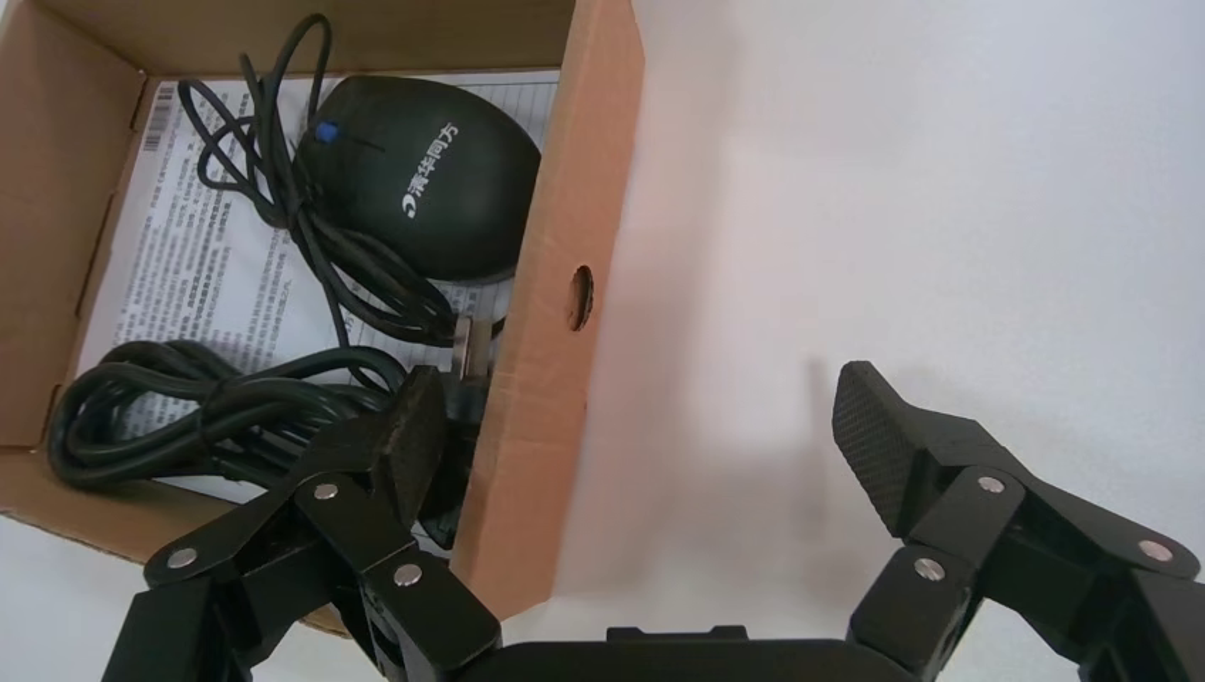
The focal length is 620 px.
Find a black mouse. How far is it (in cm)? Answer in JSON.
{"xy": [415, 157], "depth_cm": 18.6}
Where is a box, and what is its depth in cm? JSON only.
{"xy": [90, 50], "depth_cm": 25.4}
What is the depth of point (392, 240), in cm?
19.3
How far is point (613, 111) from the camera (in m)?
0.18
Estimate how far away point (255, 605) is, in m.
0.09
